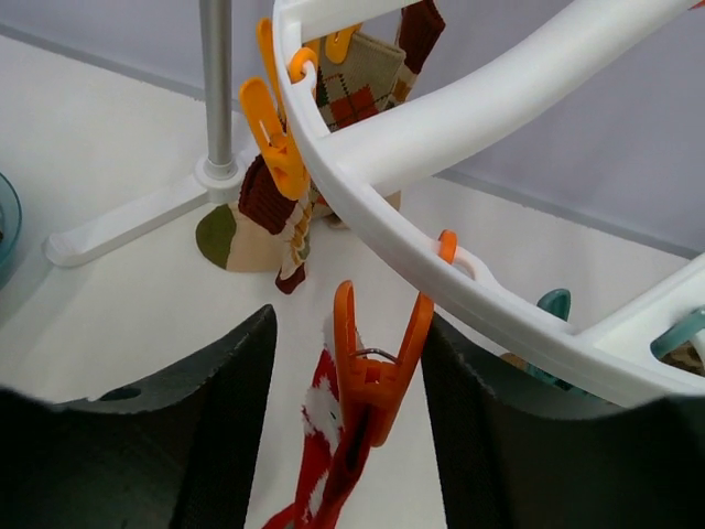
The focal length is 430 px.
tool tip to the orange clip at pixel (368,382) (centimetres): 2.8
